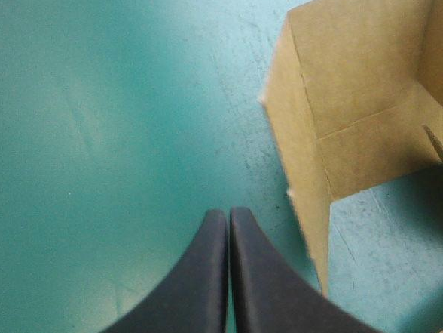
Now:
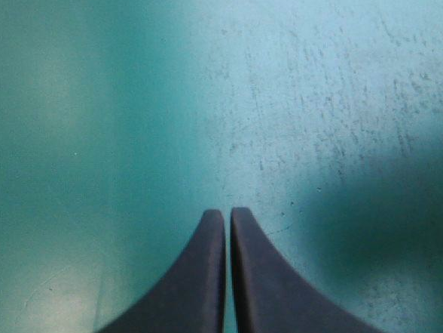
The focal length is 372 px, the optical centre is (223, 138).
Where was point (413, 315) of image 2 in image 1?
[432, 283]
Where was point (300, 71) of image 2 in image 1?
[268, 60]
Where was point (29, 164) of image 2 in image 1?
[30, 212]
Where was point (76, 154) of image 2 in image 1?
[70, 193]
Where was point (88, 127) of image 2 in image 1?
[76, 164]
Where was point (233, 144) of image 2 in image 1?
[216, 149]
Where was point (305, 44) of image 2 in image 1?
[267, 31]
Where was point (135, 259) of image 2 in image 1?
[144, 282]
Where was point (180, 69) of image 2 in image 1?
[150, 88]
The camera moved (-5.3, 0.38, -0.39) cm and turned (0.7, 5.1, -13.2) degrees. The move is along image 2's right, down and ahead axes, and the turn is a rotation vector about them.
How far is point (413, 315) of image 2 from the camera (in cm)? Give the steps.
Same point in image 1: (432, 283)
Lens distortion: small
With the camera's turn undone = (432, 283) rotated by (-0.7, -5.1, 13.2) degrees = (355, 321)
Parallax in x = 355 - 413 = -58 px
Pixels from centre = 355 - 223 = 132 px
Depth = (focal length * move right - pixels from centre * move ahead) / parallax = (372 * (-5.3) - 132 * (-0.39)) / (-58) = (-1971.6 - (-51.48)) / (-58) = -1920.12 / (-58) = 33.1 cm
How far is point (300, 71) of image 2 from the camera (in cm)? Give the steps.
Same point in image 1: (268, 60)
Lens distortion: small
With the camera's turn undone = (268, 60) rotated by (-0.7, -5.1, 13.2) degrees = (251, 74)
Parallax in x = 251 - 300 = -49 px
Pixels from centre = 251 - 223 = 28 px
Depth = (focal length * move right - pixels from centre * move ahead) / parallax = (372 * (-5.3) - 28 * (-0.39)) / (-49) = (-1971.6 - (-10.92)) / (-49) = -1960.68 / (-49) = 40.0 cm
